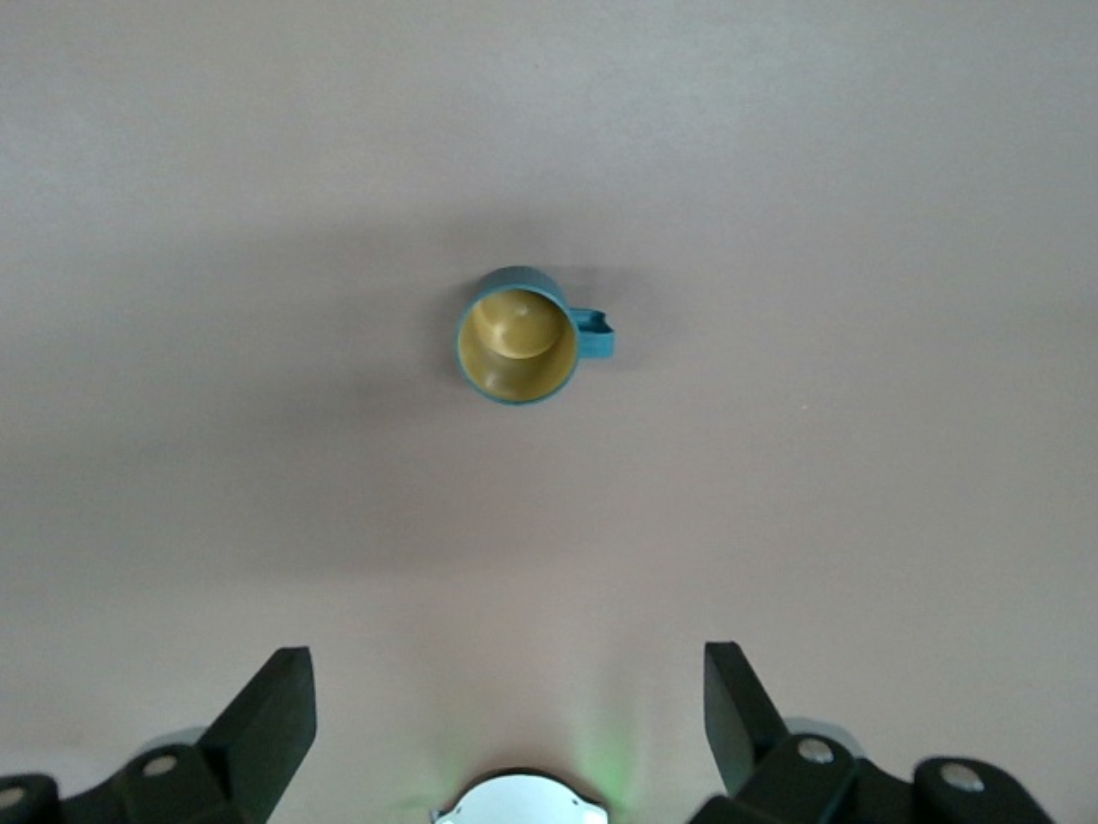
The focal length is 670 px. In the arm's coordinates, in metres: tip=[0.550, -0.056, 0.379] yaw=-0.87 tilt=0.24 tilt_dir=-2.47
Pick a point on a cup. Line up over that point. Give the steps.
Cup: at (520, 344)
Spot straight below the gripper: (537, 323)
Error right in the picture ≈ -0.014 m
Error up in the picture ≈ -0.016 m
Picture right, in the arm's axes = (cos(yaw), sin(yaw)) = (cos(-0.87), sin(-0.87)) = (0.645, -0.764)
Picture up, in the arm's axes = (-sin(yaw), cos(yaw)) = (0.764, 0.645)
Move = error right · picture right + error up · picture up = -0.014 · (0.645, -0.764) + (-0.016) · (0.764, 0.645) = (-0.021, 0.000) m
New position = tip + move = (0.550, -0.056) + (-0.021, 0.000) = (0.529, -0.056) m
Distance to move = √((-0.021)² + 0.000²) = 0.021 m
Lined up already (within 0.02 m)? 0.021 ≥ 0.02, so no
